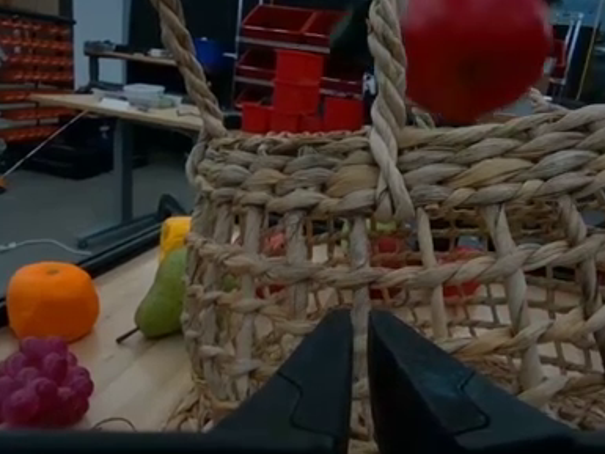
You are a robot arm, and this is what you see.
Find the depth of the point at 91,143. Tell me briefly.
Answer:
That's 12.0 ft.
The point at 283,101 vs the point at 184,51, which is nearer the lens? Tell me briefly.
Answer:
That's the point at 184,51.
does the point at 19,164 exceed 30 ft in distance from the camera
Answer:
nope
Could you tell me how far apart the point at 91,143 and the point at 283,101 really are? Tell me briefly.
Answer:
approx 6.5 ft
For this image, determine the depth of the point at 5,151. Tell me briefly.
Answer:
About 11.8 ft from the camera.
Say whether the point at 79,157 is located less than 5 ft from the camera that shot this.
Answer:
nope
